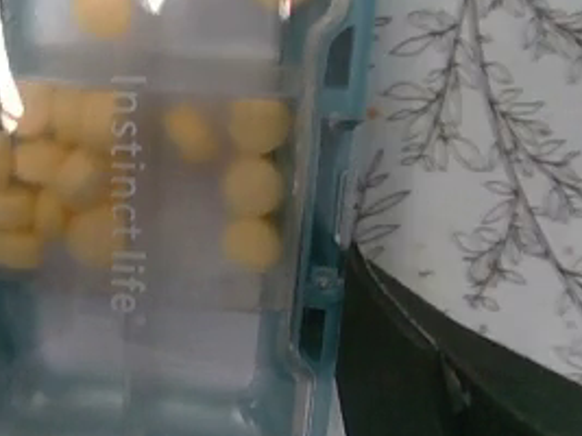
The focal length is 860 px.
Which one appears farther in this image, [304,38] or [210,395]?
[210,395]

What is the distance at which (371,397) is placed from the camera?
124mm

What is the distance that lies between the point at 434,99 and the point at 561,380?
5.8 centimetres

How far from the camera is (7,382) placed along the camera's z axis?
153 mm

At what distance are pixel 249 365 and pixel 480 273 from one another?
0.042m

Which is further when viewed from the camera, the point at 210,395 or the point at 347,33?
the point at 210,395

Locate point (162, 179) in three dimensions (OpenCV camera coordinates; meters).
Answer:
(-0.021, -0.006, 0.138)

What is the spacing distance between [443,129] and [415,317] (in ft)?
0.133

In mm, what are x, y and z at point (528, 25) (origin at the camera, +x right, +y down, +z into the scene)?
(36, -30, 137)

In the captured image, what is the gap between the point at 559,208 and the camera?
14.7 cm

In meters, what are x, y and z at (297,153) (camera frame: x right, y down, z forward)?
(0.001, -0.010, 0.138)

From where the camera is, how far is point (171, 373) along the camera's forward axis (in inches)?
6.02

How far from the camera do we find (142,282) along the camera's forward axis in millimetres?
145

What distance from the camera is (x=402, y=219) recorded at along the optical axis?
15.2 cm

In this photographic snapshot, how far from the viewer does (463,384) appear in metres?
0.095

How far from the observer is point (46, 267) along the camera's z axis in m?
0.144

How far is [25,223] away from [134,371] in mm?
34

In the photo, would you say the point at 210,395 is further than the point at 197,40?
Yes

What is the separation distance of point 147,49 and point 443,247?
0.199 ft

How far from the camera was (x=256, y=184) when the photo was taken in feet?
0.457

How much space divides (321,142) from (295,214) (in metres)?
0.013
